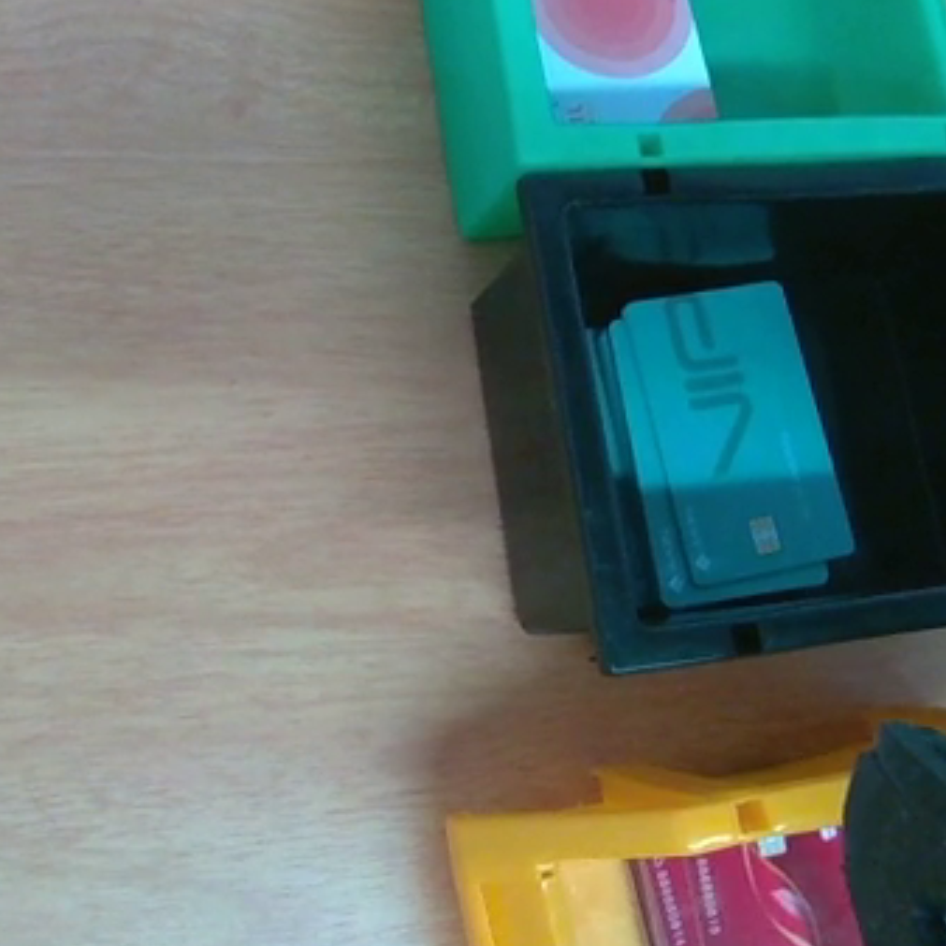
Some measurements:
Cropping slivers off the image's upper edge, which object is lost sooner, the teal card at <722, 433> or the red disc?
The red disc
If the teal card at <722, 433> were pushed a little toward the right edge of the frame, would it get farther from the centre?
Yes
